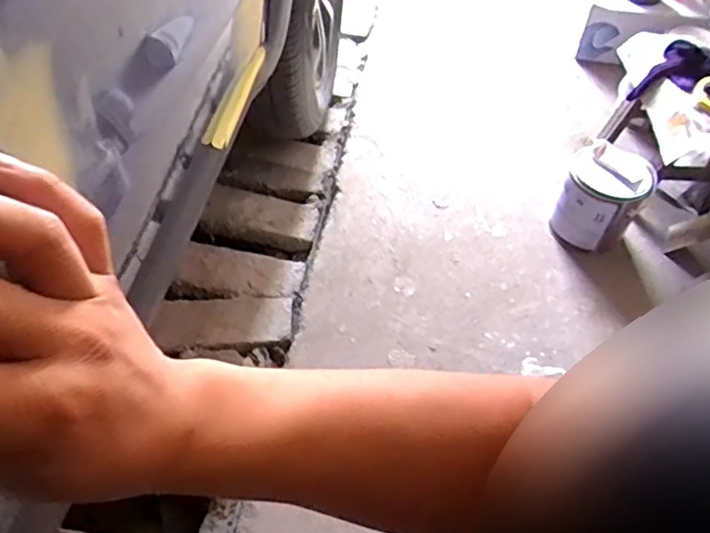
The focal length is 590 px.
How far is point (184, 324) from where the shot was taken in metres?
1.080

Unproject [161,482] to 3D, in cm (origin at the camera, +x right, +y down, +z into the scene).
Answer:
(-7.9, 8.8, 24.7)

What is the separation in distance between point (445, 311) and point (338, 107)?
703 mm

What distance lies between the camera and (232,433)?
10.41 inches

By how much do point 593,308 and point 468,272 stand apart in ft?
0.813

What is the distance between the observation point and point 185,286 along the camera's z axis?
1.139 meters

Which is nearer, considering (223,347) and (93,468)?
(93,468)

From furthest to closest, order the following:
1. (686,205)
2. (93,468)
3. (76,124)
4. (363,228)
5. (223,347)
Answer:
(686,205)
(363,228)
(223,347)
(76,124)
(93,468)

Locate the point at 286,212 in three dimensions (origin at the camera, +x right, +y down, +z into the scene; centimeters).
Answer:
(-14.9, -11.7, 129.7)

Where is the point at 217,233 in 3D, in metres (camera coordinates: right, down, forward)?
(-0.294, -0.071, 1.290)

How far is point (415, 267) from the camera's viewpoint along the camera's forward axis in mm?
1155

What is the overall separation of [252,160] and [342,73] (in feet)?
1.358

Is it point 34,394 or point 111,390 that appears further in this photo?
point 111,390

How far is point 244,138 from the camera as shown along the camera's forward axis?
142.7 centimetres

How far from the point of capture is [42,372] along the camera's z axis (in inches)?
7.52

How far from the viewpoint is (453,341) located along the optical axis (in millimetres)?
1052

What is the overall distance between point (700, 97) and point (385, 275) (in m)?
0.711

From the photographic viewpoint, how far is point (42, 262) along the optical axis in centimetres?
19.9

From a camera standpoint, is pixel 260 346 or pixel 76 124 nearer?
pixel 76 124

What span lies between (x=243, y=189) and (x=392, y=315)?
0.524 metres

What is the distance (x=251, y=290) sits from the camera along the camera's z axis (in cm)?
116.2

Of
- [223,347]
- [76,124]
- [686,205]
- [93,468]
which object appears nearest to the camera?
[93,468]

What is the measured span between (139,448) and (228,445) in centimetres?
4.7
